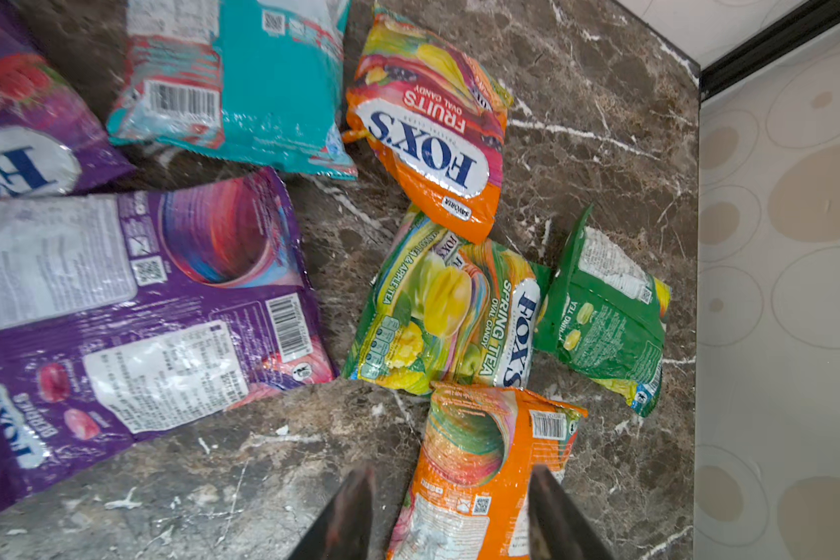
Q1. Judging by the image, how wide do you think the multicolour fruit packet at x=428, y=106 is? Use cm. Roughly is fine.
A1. It's about 11 cm across.

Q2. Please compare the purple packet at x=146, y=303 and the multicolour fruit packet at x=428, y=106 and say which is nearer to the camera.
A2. The purple packet is closest.

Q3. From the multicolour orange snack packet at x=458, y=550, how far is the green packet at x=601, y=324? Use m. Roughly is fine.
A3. I get 0.19 m.

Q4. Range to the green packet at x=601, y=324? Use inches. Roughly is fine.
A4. I'd say 11 in.

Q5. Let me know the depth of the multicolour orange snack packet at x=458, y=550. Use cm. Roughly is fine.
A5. The multicolour orange snack packet at x=458, y=550 sits about 22 cm away.

